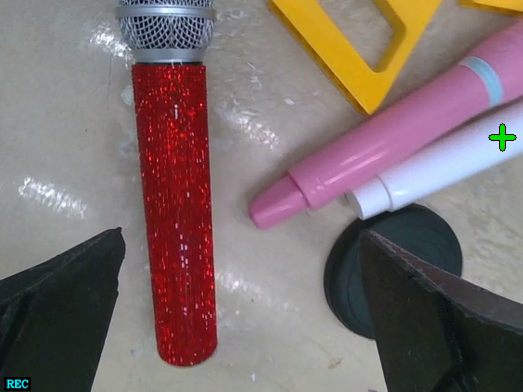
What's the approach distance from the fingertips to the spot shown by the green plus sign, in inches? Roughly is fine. 4 in
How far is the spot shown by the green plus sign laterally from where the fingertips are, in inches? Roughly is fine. 7 in right
